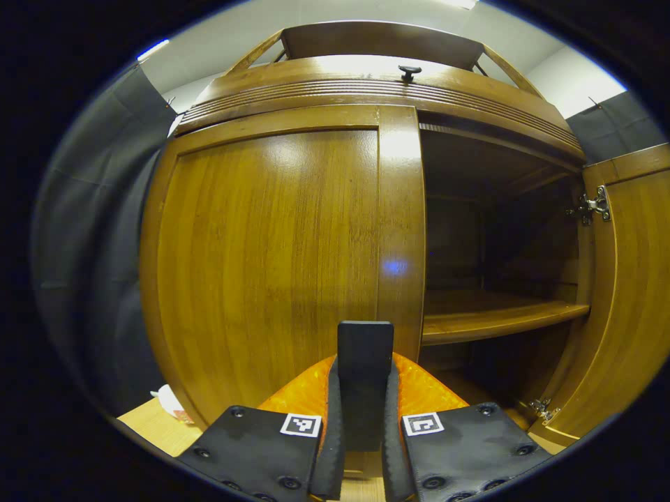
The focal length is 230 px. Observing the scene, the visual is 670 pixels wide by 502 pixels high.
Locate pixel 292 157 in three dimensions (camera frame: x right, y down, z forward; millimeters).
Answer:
(-37, -87, 169)

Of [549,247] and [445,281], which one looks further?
[445,281]

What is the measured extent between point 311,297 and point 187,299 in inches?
5.06

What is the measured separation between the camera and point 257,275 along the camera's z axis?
173 millimetres

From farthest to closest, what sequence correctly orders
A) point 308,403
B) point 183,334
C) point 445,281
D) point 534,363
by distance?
point 445,281
point 534,363
point 183,334
point 308,403

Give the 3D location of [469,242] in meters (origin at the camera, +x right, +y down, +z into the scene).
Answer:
(0.354, -0.028, 0.515)

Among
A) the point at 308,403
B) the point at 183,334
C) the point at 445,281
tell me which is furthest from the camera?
the point at 445,281

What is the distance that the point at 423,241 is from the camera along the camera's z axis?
156mm

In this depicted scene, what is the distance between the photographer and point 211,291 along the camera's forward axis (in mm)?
177

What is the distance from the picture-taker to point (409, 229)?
15.8 centimetres

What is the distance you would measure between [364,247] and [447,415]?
0.134 meters

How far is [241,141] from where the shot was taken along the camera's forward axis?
0.581ft

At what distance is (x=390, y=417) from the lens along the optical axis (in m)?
0.063

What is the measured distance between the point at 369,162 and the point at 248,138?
11.9 cm

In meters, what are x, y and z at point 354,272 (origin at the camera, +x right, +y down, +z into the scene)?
(0.014, 0.019, 0.164)

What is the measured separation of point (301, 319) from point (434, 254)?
1.504ft

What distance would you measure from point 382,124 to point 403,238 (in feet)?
0.374

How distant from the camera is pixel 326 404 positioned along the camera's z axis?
0.078 meters

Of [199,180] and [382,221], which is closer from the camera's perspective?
[382,221]

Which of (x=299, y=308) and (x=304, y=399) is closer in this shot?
(x=304, y=399)

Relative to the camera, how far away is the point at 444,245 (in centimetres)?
52.5

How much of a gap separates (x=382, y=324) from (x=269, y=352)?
0.365ft

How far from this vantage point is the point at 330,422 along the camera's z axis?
0.064 meters
